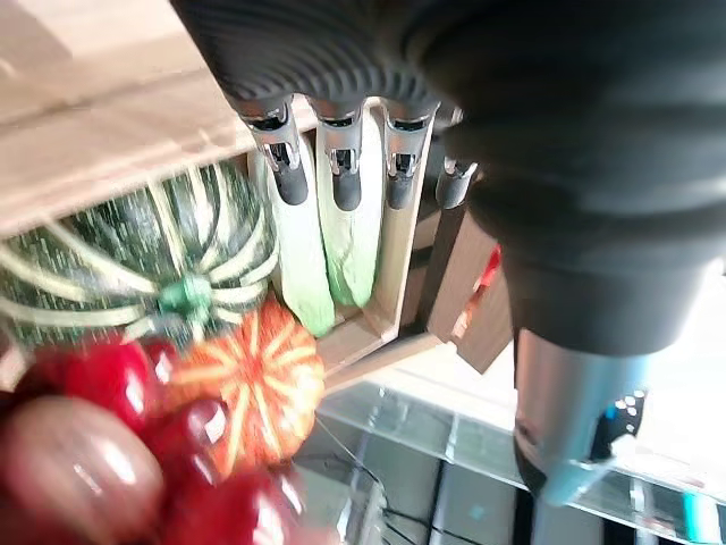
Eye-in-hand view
Euclidean distance the point at [284, 321] to the point at [103, 288] (centimeters) = 21.6
Distance (the point at [153, 253], the point at [327, 278]) (centimeters) = 19.9
the point at [153, 253] depth (centimeters) = 22.1
the point at [103, 288] distance to camera (centimeters) = 21.5
range offset the point at [327, 278] behind the point at [167, 299] (centimeters) = 15.5
the point at [284, 321] observed depth (centimeters) = 42.0
lens-to-point at [129, 284] distance (centimeters) = 22.2
